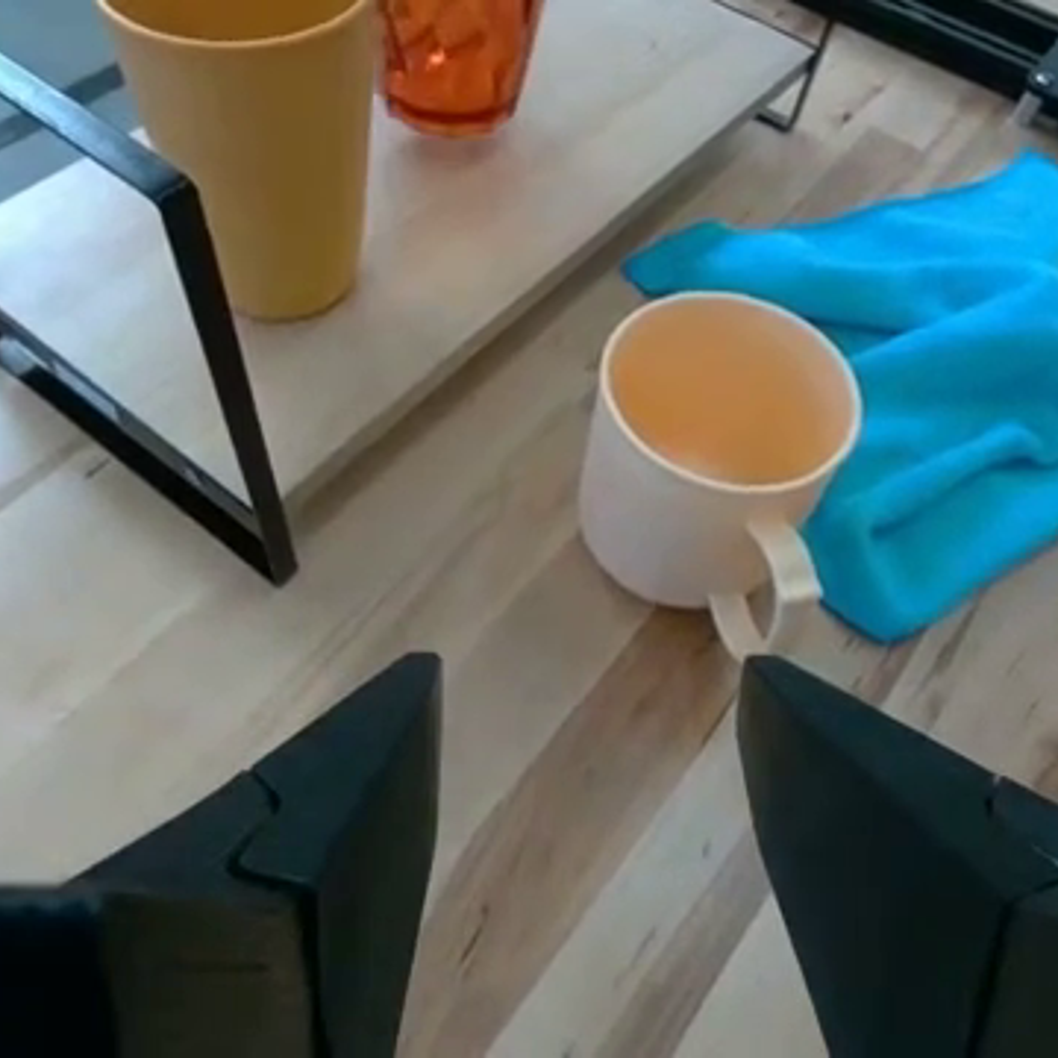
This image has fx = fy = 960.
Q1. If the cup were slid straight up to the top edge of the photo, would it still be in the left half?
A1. No.

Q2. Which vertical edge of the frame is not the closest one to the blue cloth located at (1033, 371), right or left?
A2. Left.

